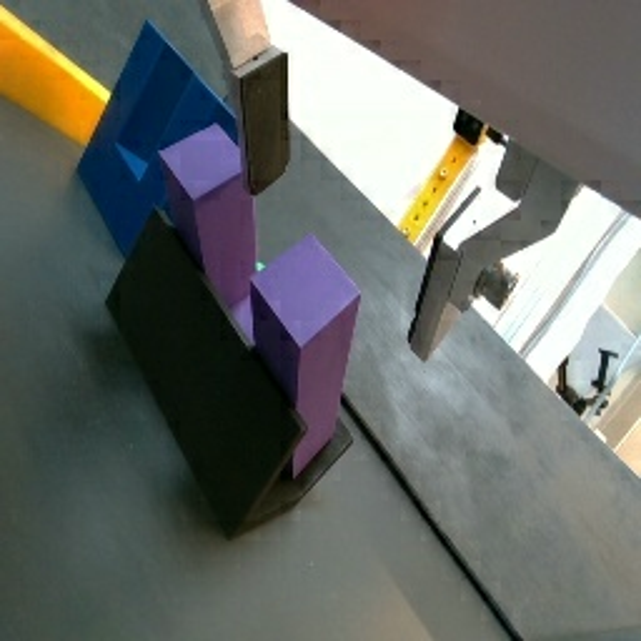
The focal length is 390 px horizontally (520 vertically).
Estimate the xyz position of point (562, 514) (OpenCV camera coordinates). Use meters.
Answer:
(0.232, 0.134, 0.361)

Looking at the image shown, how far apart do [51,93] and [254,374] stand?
0.909ft

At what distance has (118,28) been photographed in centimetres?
44.2

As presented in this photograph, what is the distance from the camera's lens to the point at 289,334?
0.14 meters

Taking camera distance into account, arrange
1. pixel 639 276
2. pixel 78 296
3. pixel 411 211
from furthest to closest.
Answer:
pixel 639 276
pixel 411 211
pixel 78 296

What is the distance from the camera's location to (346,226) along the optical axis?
50.9cm

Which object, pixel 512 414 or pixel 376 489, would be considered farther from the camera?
pixel 512 414

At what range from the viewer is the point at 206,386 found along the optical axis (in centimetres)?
17.4

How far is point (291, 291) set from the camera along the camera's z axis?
0.471 ft

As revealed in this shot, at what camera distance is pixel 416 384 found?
40.9cm

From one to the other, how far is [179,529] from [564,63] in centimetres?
15.2

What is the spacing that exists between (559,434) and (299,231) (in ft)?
1.10

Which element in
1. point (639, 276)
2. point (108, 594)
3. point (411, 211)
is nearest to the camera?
point (108, 594)

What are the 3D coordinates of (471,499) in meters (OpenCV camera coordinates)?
(0.146, 0.121, 0.357)

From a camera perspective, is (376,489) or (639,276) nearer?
(376,489)

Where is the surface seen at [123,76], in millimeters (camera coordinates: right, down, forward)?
(-138, -135, 283)

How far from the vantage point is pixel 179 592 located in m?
0.13

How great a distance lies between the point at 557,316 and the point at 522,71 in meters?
0.49

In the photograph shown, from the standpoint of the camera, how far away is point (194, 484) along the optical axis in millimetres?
168

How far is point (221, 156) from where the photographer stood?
0.574 feet

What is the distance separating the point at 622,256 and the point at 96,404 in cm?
56.6

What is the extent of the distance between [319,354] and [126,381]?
0.310 ft

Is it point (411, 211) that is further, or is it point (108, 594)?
point (411, 211)
